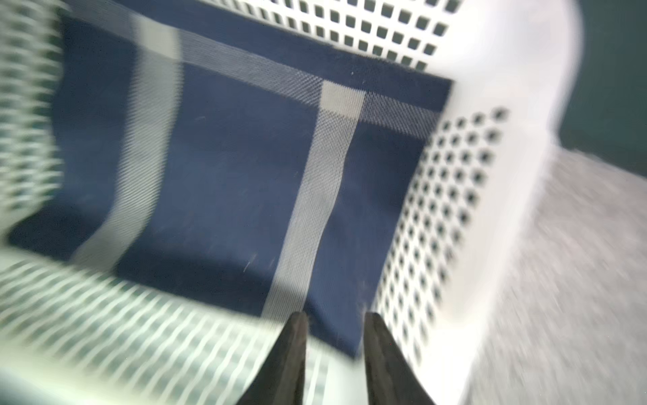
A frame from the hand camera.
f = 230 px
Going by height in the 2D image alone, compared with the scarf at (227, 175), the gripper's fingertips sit lower.
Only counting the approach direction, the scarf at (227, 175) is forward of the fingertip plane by 115 millimetres.
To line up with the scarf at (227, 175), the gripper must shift left.
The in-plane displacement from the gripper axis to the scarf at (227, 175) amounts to 86 millimetres to the left and 21 millimetres up.
